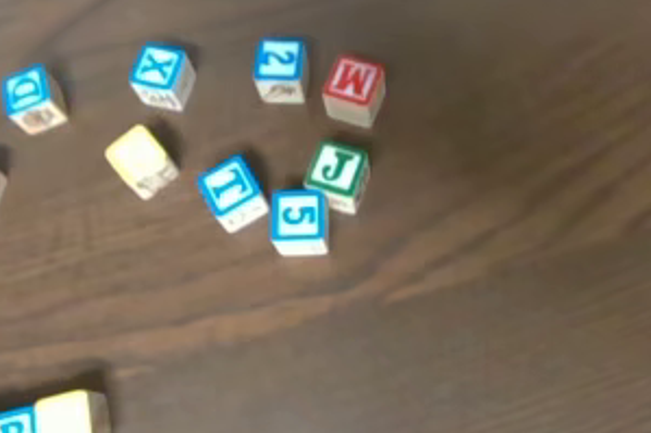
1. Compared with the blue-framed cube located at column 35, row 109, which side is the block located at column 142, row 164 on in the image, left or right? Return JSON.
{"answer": "right"}
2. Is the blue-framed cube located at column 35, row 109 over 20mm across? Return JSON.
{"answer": true}
